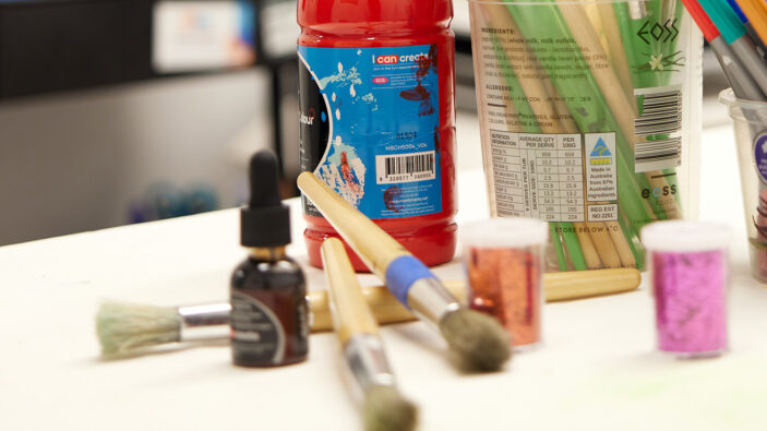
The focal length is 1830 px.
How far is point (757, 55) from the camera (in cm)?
85.4
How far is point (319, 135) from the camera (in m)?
0.92
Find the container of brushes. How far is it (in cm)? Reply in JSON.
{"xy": [586, 107], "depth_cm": 89.3}
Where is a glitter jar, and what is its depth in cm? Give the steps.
Position in the image: (690, 286)
Edge pixels: (683, 222), (696, 356)
Span in the image = √((696 - 683)² + (356 - 222)²) = 135 px
Physical span ≈ 5.7 cm
Distance = focal length · physical span / span in the image = 1830 · 5.7 / 135 = 77.3 cm
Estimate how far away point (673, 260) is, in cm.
77.3
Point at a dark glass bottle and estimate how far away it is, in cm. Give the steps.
Position in the image: (267, 278)
Edge pixels: (263, 151), (272, 366)
Span in the image = √((272 - 263)² + (366 - 151)²) = 215 px
Physical span ≈ 9.0 cm
Distance = focal length · physical span / span in the image = 1830 · 9.0 / 215 = 76.6 cm
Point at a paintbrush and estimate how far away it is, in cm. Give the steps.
Position in the image: (385, 308)
Edge pixels: (99, 331), (636, 277)
Span in the image = √((636 - 99)² + (331 - 277)²) = 540 px
Physical span ≈ 23.5 cm
Distance = focal length · physical span / span in the image = 1830 · 23.5 / 540 = 79.6 cm
